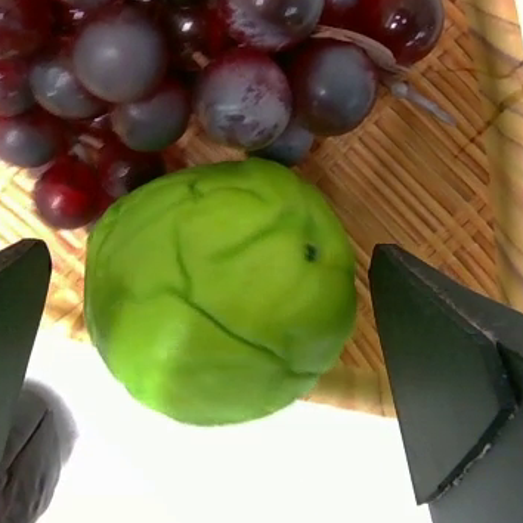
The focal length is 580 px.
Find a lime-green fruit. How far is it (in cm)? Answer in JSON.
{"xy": [219, 288], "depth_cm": 12.1}
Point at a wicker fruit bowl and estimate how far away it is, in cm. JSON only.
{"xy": [449, 191], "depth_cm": 16.3}
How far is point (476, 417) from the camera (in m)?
0.09
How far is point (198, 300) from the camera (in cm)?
12.0
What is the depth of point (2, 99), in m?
0.14
